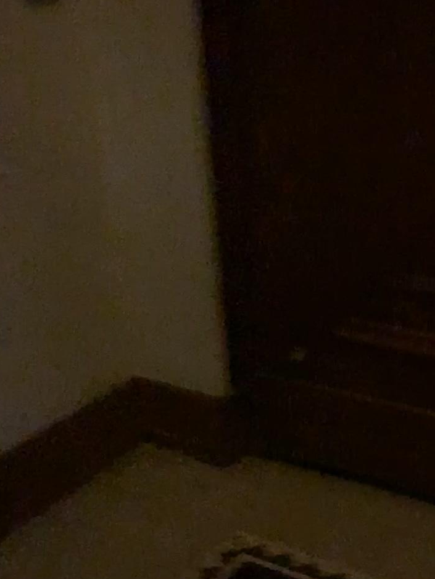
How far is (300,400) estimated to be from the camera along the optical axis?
2819mm

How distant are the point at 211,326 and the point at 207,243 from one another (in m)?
0.26

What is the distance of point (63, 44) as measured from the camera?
265cm

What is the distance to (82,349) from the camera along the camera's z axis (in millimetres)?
2931

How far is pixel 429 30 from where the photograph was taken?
2261 mm

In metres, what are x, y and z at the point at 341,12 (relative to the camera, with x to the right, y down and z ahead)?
(0.30, -0.66, 2.36)

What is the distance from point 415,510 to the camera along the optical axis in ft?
8.61

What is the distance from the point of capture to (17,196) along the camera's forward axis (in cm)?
265

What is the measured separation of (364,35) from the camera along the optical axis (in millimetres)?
2352

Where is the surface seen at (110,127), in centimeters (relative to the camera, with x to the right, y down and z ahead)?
(-30, -46, 279)

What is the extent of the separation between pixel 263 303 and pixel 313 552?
72 centimetres

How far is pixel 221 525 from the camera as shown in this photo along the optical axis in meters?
2.64

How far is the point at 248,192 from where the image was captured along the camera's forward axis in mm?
2725

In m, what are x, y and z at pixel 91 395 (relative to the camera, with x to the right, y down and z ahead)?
(-0.38, 0.33, 2.99)
